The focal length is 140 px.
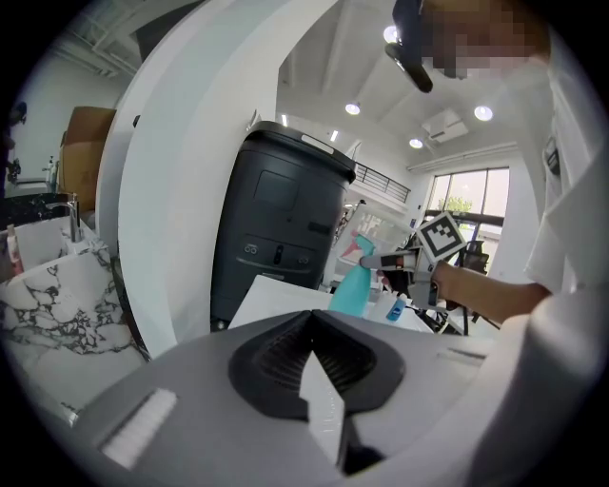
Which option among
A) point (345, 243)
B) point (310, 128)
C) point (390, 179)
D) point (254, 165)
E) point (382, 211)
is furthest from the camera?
point (390, 179)

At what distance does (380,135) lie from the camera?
4.79m

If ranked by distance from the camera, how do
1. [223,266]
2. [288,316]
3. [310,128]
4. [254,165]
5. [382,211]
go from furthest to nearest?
[310,128], [382,211], [223,266], [254,165], [288,316]

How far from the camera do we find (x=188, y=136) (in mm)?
191

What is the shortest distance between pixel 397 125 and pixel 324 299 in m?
6.93

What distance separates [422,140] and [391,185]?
2387 millimetres

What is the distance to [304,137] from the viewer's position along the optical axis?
43.2 cm

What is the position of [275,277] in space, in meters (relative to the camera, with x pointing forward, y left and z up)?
(0.610, 0.134, -0.154)

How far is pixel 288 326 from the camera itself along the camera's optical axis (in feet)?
0.27

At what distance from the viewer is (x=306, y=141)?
0.44m

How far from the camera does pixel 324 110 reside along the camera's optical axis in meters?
4.38

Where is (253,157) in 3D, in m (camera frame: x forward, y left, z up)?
(0.472, 0.196, 0.318)

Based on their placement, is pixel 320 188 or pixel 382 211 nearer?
pixel 320 188

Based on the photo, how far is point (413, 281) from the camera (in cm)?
20.7

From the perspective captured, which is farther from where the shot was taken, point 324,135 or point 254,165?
point 324,135

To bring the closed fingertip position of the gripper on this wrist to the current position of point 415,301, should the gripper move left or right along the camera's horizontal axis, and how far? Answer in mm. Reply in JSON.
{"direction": "right", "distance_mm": 184}

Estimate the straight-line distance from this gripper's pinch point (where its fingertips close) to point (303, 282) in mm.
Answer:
581

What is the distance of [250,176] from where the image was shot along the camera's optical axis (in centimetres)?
48.4

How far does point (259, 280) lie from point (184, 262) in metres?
0.23

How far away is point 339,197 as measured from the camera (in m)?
0.63

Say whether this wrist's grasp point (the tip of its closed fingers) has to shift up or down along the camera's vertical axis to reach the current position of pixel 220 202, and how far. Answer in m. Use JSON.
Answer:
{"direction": "up", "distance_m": 0.185}

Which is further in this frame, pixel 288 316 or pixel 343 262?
pixel 343 262

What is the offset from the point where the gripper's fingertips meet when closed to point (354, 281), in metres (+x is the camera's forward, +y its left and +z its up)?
(0.185, -0.097, -0.031)

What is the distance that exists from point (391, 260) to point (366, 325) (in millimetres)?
201

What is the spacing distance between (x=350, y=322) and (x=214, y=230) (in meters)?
0.50

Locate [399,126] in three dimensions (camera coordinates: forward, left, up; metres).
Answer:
(4.082, -3.650, 4.563)

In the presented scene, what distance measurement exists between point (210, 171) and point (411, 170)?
7936 millimetres
